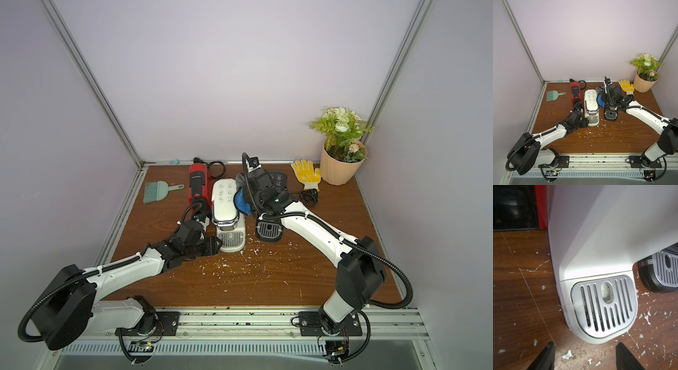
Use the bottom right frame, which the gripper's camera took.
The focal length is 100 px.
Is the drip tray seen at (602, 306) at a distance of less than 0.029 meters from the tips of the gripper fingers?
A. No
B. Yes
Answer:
A. No
